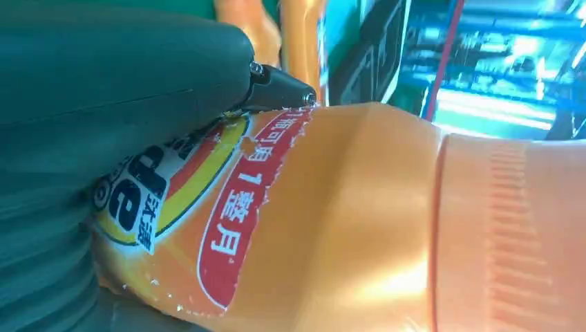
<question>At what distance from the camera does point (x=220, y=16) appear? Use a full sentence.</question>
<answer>The camera is separated from point (x=220, y=16) by 323 millimetres.</answer>
